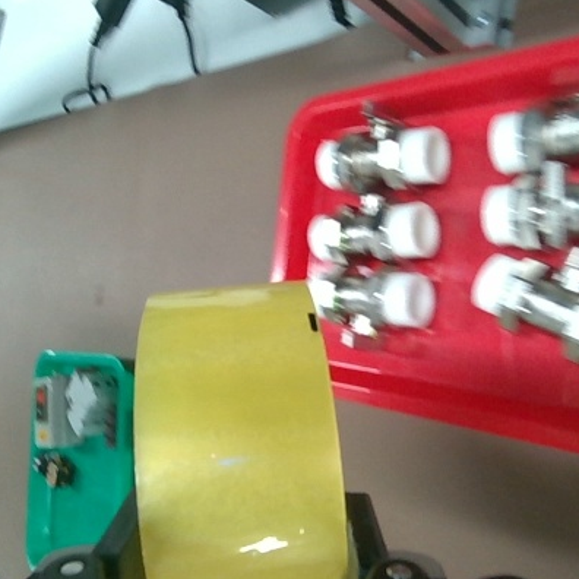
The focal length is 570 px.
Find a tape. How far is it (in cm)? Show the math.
Position in the image: (237, 472)
Edge pixels: (136, 476), (339, 452)
Apparent size = √((339 - 136)² + (476 - 452)²) = 204 px
Physical size ≈ 4.6 cm
Distance from the camera = focal length × physical size / apparent size = 570 × 4.6 / 204 = 12.9 cm
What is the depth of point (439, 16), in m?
0.403
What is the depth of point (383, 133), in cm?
44.5
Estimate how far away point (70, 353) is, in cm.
80.6
